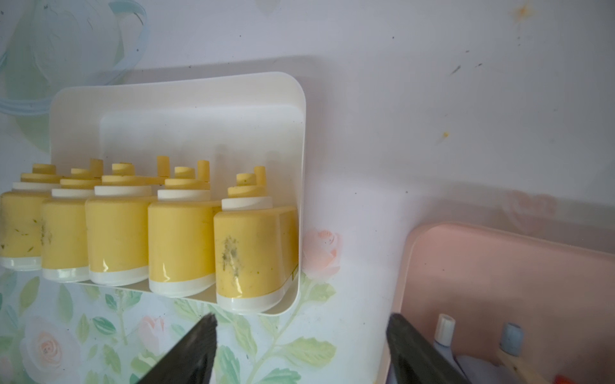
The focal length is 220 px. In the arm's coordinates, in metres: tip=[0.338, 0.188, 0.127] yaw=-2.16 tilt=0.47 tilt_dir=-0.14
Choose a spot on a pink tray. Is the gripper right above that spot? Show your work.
Pink tray: at (487, 276)
Spot straight below the gripper: (329, 250)
Error right in the picture ≈ 0.133 m
Error up in the picture ≈ -0.011 m
Picture right, in the arm's axes = (cos(yaw), sin(yaw)) = (cos(-2.16), sin(-2.16)) = (-0.556, -0.831)
Picture up, in the arm's axes = (-sin(yaw), cos(yaw)) = (0.831, -0.556)
Move = error right × picture right + error up × picture up = 0.133 × (-0.556, -0.831) + (-0.011) × (0.831, -0.556) = (-0.083, -0.104) m
Target = tip + move = (0.338, 0.188) + (-0.083, -0.104) = (0.255, 0.084) m
Length of the move = √((-0.083)² + (-0.104)²) = 0.133 m
Lined up (within 0.02 m)? 0.133 ≥ 0.02, so no
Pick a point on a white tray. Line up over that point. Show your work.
White tray: at (233, 120)
Spot straight below the gripper: (329, 250)
Error right in the picture ≈ -0.099 m
Error up in the picture ≈ 0.121 m
Picture right, in the arm's axes = (cos(yaw), sin(yaw)) = (cos(-2.16), sin(-2.16)) = (-0.556, -0.831)
Picture up, in the arm's axes = (-sin(yaw), cos(yaw)) = (0.831, -0.556)
Move = error right × picture right + error up × picture up = -0.099 × (-0.556, -0.831) + 0.121 × (0.831, -0.556) = (0.156, 0.015) m
Target = tip + move = (0.338, 0.188) + (0.156, 0.015) = (0.494, 0.203) m
Length of the move = √(0.156² + 0.015²) = 0.157 m
Lined up before the move (within 0.02 m)? 0.157 ≥ 0.02, so no
